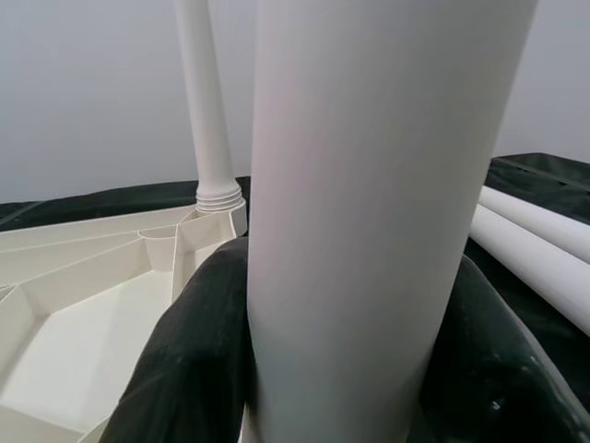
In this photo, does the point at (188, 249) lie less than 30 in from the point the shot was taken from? Yep.
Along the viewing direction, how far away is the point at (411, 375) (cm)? About 6.0 cm.
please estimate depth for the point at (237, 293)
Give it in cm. About 6.4 cm.
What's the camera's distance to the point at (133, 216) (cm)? About 39.0 cm.
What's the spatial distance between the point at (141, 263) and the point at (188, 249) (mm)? About 48 mm.
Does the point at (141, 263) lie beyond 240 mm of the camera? Yep.
